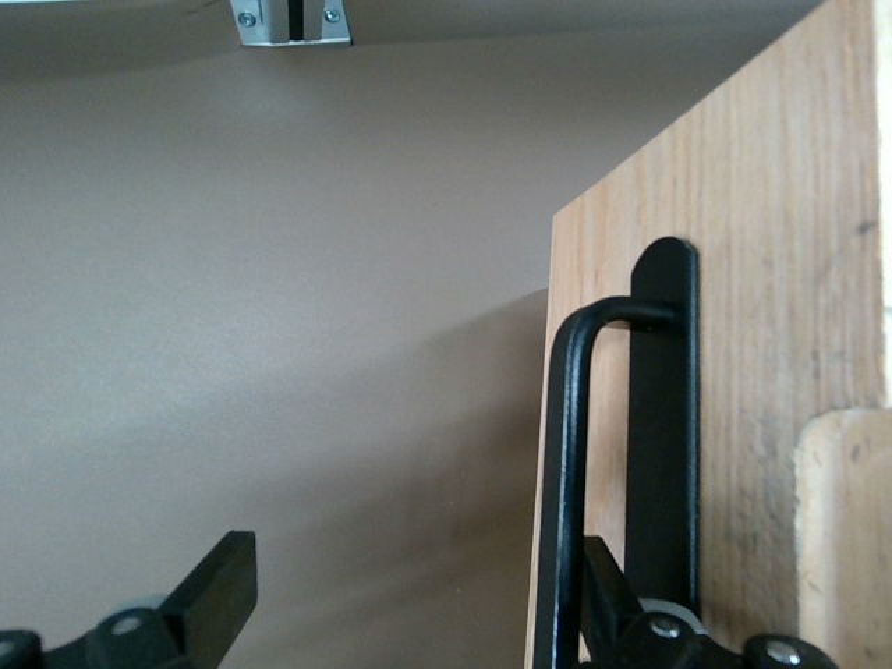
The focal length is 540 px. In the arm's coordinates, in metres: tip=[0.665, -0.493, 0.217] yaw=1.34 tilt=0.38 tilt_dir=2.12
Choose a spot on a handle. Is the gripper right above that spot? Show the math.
Handle: pixel (570, 474)
Spot straight below the gripper: (346, 448)
Offset right in the picture ≈ 0.033 m
Offset up in the picture ≈ 0.016 m, ignoring height (the point only appears below the landing spot because of the viewpoint)
Picture right, in the arm's axes = (cos(yaw), sin(yaw)) = (cos(1.34), sin(1.34)) = (0.229, 0.973)
Picture up, in the arm's axes = (-sin(yaw), cos(yaw)) = (-0.973, 0.229)
Move = offset right × picture right + offset up × picture up = 0.033 × (0.229, 0.973) + 0.016 × (-0.973, 0.229) = (-0.008, 0.036) m
Goal = tip + move = (0.665, -0.493) + (-0.008, 0.036) = (0.657, -0.457) m
Length of the move = √((-0.008)² + 0.036²) = 0.037 m
Lined up (within 0.02 m)? 0.037 ≥ 0.02, so no
